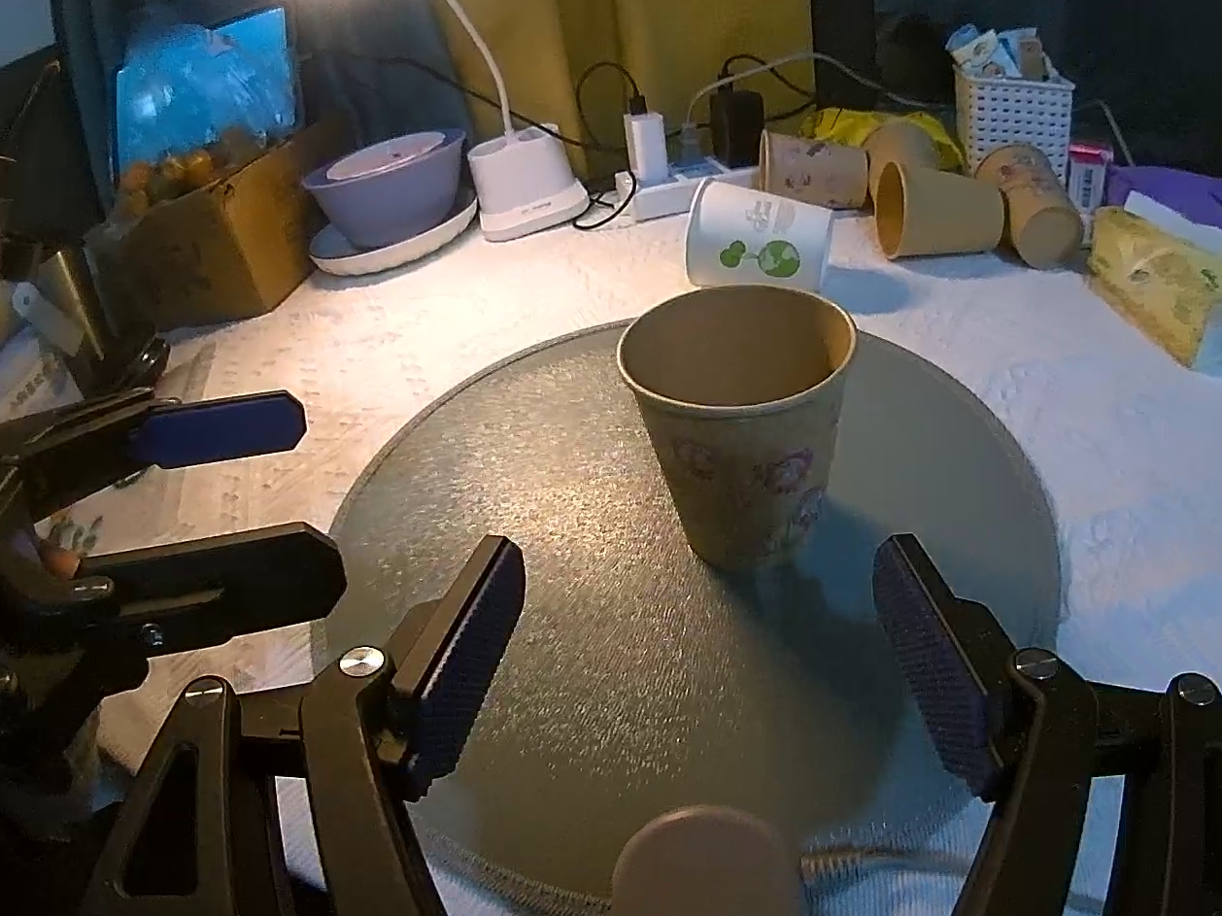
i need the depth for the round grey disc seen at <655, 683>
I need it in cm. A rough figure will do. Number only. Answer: 18
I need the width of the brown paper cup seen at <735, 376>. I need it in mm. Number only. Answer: 61
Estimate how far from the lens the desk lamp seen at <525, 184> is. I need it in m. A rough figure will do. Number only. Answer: 0.53
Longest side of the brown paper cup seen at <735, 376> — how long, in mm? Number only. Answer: 92
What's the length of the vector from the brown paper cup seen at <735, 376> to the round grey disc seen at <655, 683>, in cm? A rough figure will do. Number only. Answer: 11
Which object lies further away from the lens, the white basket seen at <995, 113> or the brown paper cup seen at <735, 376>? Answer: white basket
